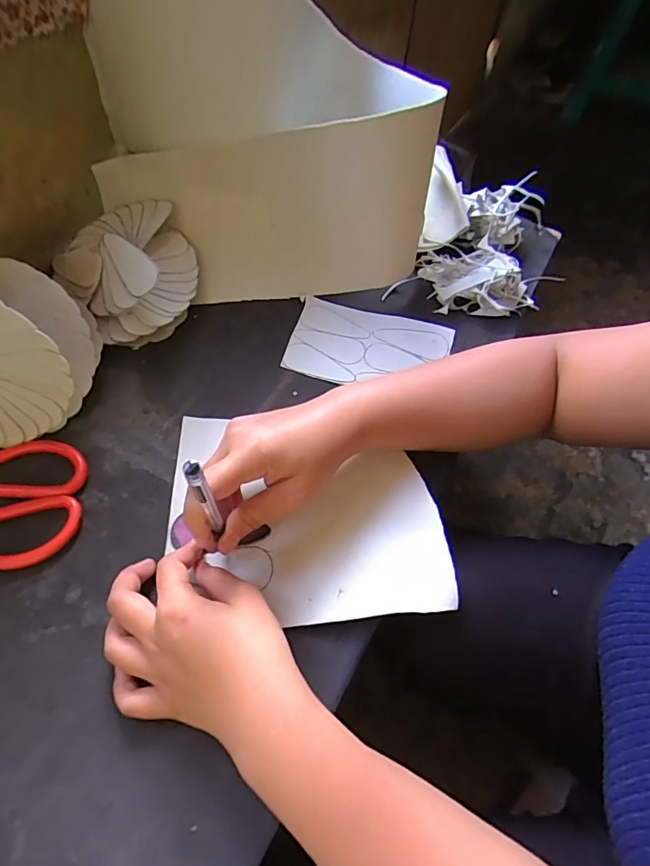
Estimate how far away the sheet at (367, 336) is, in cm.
44.3
